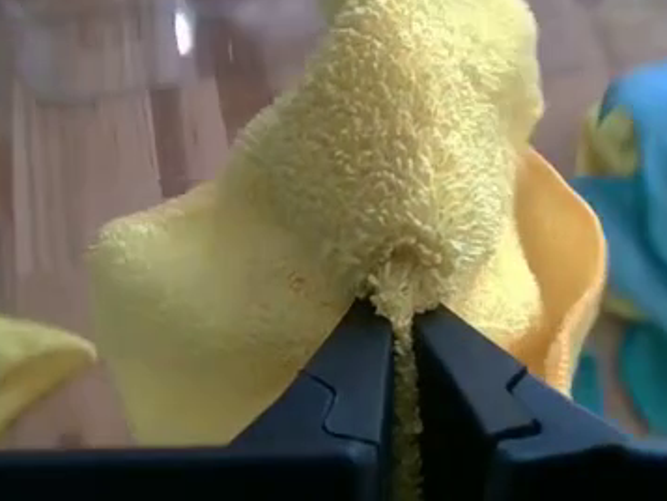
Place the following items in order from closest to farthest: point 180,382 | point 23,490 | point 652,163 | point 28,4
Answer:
point 23,490 → point 180,382 → point 652,163 → point 28,4

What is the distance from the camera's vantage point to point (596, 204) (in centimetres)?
33.3

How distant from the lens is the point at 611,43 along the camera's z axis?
16.43 inches

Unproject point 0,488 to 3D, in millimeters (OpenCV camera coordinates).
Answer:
(-19, 14, 36)

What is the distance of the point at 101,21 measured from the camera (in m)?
0.415

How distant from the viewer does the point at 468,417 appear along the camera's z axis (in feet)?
0.221

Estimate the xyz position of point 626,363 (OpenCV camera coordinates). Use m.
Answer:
(0.162, 0.062, 0.335)

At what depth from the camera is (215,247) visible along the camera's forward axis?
13.2cm

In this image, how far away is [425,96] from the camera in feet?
0.375

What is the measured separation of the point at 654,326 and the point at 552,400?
30.8 centimetres

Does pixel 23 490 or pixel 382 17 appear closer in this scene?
pixel 23 490

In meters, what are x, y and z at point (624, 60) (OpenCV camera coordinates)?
(0.205, -0.133, 0.413)

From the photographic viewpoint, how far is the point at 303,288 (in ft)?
0.382

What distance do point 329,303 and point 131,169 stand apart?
30.1 centimetres

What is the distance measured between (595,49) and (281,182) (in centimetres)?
37.5

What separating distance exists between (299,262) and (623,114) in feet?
0.926

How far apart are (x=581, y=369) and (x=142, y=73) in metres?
0.329

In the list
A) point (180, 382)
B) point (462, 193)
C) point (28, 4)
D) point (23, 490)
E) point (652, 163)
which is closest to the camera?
point (23, 490)

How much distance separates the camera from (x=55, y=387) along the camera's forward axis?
33.3 centimetres

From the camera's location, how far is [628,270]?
32.1cm

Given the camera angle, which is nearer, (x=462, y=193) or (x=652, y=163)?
(x=462, y=193)

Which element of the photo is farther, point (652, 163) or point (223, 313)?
point (652, 163)

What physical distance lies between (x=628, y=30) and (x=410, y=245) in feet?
1.335
